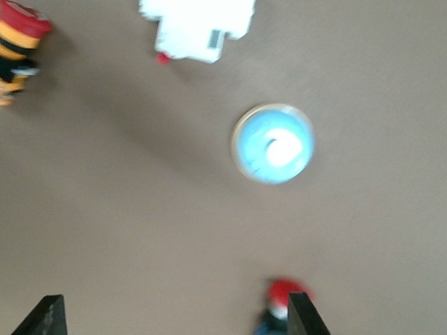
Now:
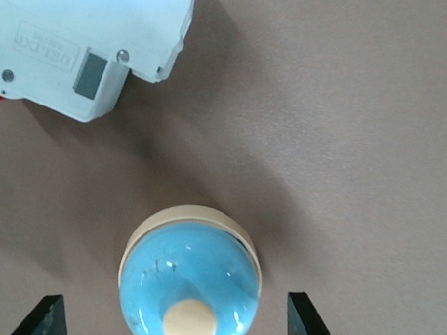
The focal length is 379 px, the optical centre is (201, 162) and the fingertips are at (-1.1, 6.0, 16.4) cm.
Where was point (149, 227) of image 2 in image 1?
[248, 115]
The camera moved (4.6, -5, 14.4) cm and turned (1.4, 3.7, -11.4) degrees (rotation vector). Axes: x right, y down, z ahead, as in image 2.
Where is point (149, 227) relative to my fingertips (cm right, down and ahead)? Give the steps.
Match in image 1: (248, 115)
Lens distortion: small
Without the rotation = (248, 115) rotated by (-1.4, -3.7, 11.4) degrees = (231, 132)
Disparity in y = 132 - 227 = -95 px
Pixels from centre = 132 - 162 = -30 px
Depth = (focal length * move down - pixels from centre * move ahead) / disparity = (379 * (-5) - (-30) * 14.4) / (-95) = (-1895 - (-432)) / (-95) = -1463 / (-95) = 15.4 cm
Right of the camera = (x - centre x) * depth / focal length = (149 - 201) * 15.4 / 379 = -2.1 cm
Down from the camera = (y - centre y) * depth / focal length = (227 - 162) * 15.4 / 379 = 2.6 cm
Offset = (right, down, depth) - fingertips = (-2.1, 2.6, 15.4) - (-1.1, 6.0, 16.4) = (-1.0, -3.4, -1.0) cm
Between the fingers? no
